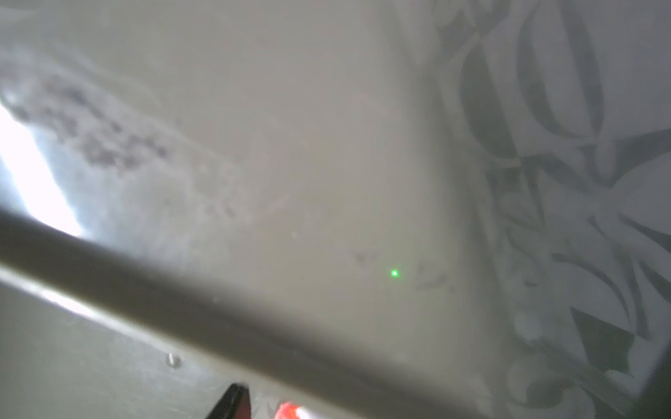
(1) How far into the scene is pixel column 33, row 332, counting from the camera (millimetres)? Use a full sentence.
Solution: In this image, the depth of pixel column 33, row 332 is roughly 112 millimetres.
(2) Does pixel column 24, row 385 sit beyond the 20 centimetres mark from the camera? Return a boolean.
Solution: false
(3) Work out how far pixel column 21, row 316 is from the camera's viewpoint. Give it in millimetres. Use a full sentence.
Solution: The z-distance from the camera to pixel column 21, row 316 is 111 millimetres.
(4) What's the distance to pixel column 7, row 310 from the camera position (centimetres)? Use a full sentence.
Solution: From the lens, pixel column 7, row 310 is about 11.0 centimetres away.
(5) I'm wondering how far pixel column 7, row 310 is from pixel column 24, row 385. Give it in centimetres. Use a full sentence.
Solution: distance from pixel column 24, row 385 to pixel column 7, row 310 is roughly 3.2 centimetres
